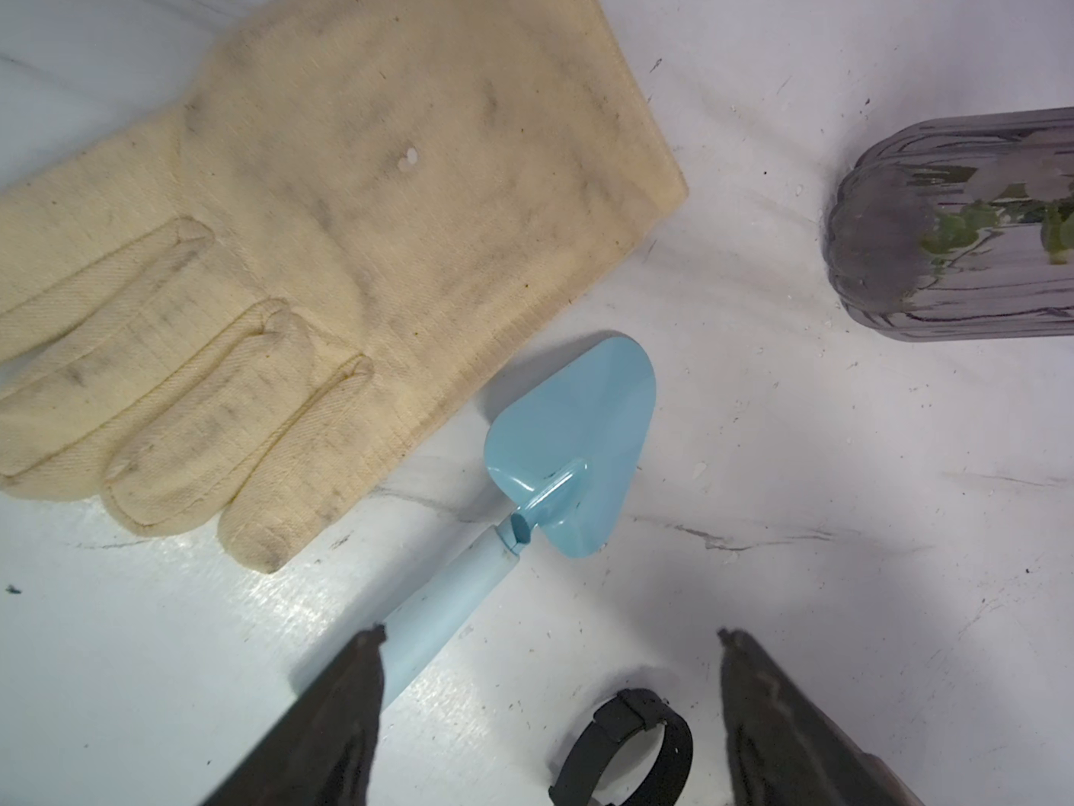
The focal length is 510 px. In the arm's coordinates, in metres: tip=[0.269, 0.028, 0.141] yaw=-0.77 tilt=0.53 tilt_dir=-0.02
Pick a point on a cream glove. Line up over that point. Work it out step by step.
Cream glove: at (289, 263)
Spot straight below the gripper: (438, 467)
Error right in the picture ≈ -0.049 m
Error up in the picture ≈ 0.075 m
Picture right, in the arm's axes = (cos(yaw), sin(yaw)) = (cos(-0.77), sin(-0.77)) = (0.718, -0.696)
Picture up, in the arm's axes = (-sin(yaw), cos(yaw)) = (0.696, 0.718)
Move = error right × picture right + error up × picture up = -0.049 × (0.718, -0.696) + 0.075 × (0.696, 0.718) = (0.017, 0.088) m
Target = tip + move = (0.269, 0.028) + (0.017, 0.088) = (0.286, 0.116) m
Distance to move = √(0.017² + 0.088²) = 0.090 m
Lined up already (within 0.02 m)? 0.090 ≥ 0.02, so no
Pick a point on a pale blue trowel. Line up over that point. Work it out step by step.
Pale blue trowel: at (563, 444)
Spot straight below the gripper: (438, 467)
Error right in the picture ≈ 0.045 m
Error up in the picture ≈ 0.010 m
Picture right, in the arm's axes = (cos(yaw), sin(yaw)) = (cos(-0.77), sin(-0.77)) = (0.718, -0.696)
Picture up, in the arm's axes = (-sin(yaw), cos(yaw)) = (0.696, 0.718)
Move = error right × picture right + error up × picture up = 0.045 × (0.718, -0.696) + 0.010 × (0.696, 0.718) = (0.039, -0.024) m
Target = tip + move = (0.269, 0.028) + (0.039, -0.024) = (0.308, 0.004) m
Distance to move = √(0.039² + (-0.024)²) = 0.046 m
Lined up already (within 0.02 m)? 0.046 ≥ 0.02, so no
